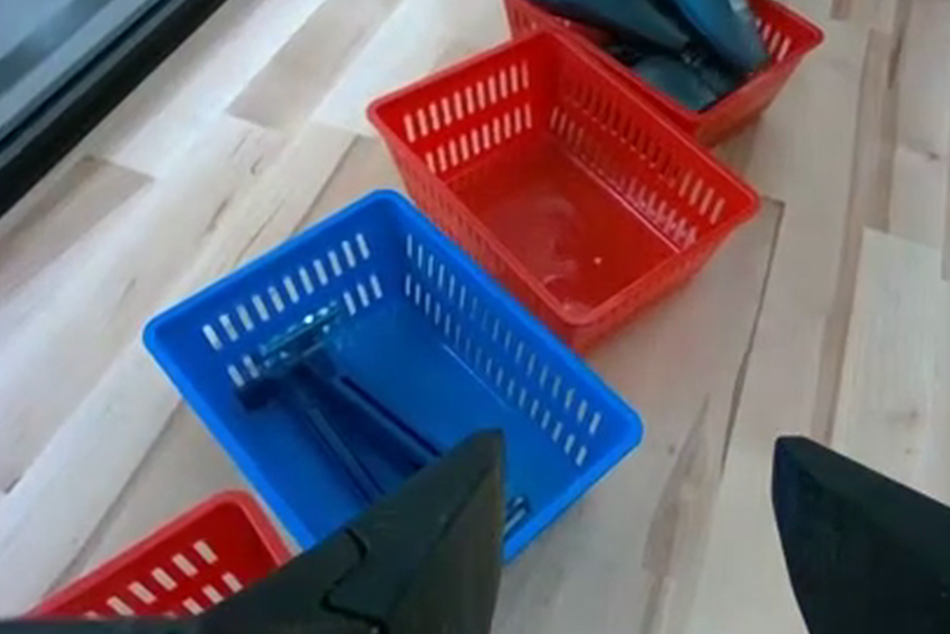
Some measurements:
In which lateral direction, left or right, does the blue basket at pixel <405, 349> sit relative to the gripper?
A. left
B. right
A
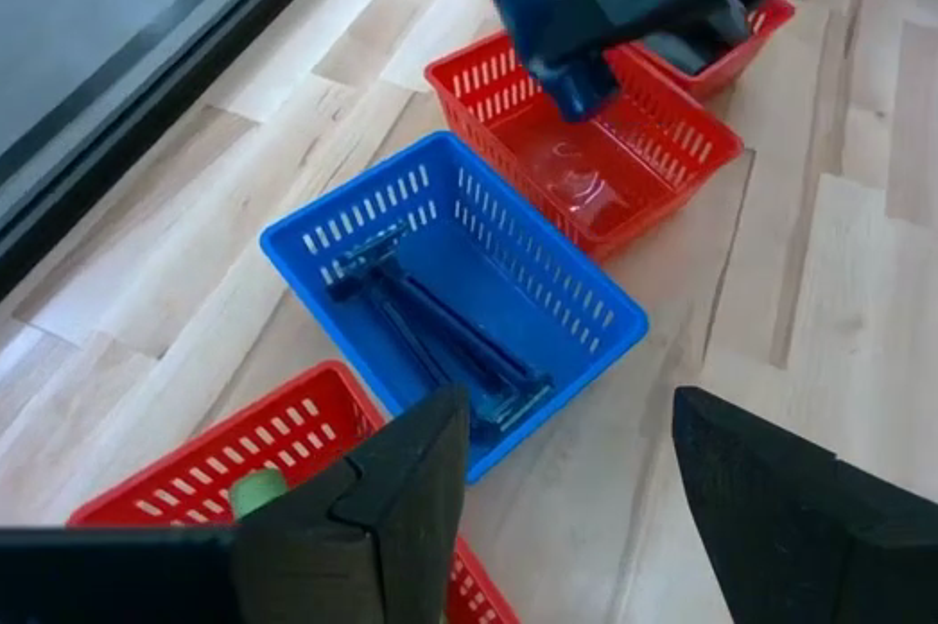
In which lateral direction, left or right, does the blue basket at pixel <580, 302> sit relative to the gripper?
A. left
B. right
B
